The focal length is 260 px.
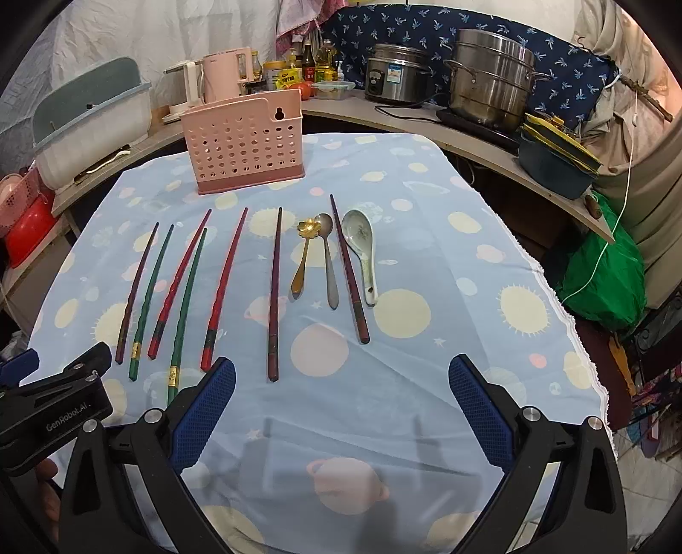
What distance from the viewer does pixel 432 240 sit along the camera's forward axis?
0.982ft

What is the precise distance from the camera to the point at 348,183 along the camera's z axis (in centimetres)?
38.7

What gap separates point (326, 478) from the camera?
0.140 m

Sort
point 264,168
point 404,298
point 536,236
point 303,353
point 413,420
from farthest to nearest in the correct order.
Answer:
1. point 536,236
2. point 264,168
3. point 404,298
4. point 303,353
5. point 413,420

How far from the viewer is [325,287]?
0.258m

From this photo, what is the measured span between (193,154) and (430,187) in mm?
378

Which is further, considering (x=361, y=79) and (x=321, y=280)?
(x=361, y=79)

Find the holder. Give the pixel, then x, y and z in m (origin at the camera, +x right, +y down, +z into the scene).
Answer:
(245,144), at (-0.147, -0.213, 0.337)

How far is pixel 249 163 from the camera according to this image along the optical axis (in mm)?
361

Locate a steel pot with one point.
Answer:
[489, 76]

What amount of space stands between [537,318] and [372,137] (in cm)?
50.0

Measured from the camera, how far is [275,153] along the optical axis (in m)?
0.363

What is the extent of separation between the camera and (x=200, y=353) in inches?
8.06

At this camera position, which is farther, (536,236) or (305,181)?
(536,236)

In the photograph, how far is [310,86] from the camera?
0.811 m

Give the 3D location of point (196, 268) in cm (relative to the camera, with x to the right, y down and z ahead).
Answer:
(-16.9, -2.1, 27.1)

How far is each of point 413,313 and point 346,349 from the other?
0.070 m

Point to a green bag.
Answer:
(605, 277)

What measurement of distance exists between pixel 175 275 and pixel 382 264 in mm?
237

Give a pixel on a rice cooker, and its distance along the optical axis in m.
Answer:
(394, 74), 0.717 m

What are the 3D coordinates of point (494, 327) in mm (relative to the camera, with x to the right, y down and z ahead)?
(143, 38, 219)
